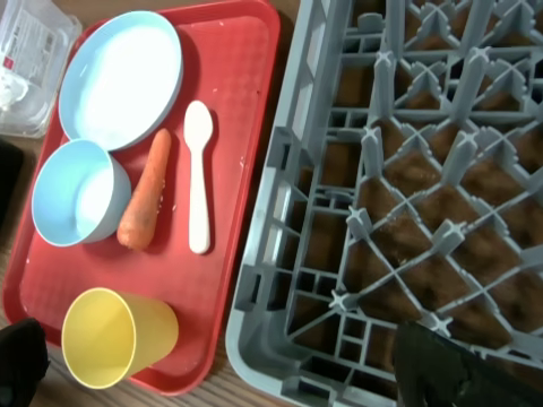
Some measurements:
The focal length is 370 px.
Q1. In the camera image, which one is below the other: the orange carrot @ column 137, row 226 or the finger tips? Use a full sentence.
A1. The finger tips appear below the orange carrot @ column 137, row 226 in the camera image.

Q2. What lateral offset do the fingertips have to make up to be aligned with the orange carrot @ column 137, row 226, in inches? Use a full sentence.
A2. Lining my fingers up with the orange carrot @ column 137, row 226 takes a sideways move of 3.2 in to the left.

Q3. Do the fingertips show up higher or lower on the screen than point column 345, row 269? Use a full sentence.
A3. In the photo, the fingertips appear lower than point column 345, row 269.

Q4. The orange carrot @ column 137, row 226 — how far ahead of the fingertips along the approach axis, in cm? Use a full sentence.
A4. The orange carrot @ column 137, row 226 lies ahead of the gripper tips, along the gripper axis, by 24.7 cm.

